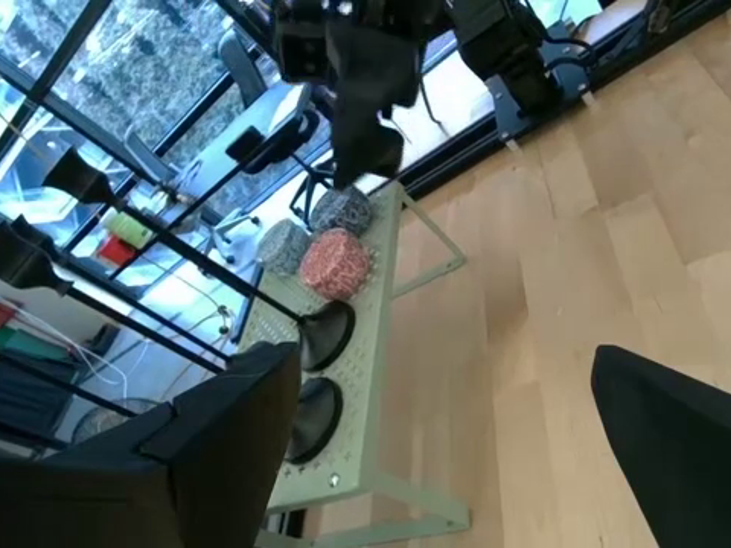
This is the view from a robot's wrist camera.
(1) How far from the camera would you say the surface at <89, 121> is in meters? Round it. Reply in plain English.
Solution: I'd estimate 3.7 metres.
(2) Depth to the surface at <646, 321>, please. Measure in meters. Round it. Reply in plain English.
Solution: About 0.4 metres from the camera.
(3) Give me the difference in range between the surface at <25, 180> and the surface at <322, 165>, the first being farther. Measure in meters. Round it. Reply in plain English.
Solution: Around 0.5 metres deeper.
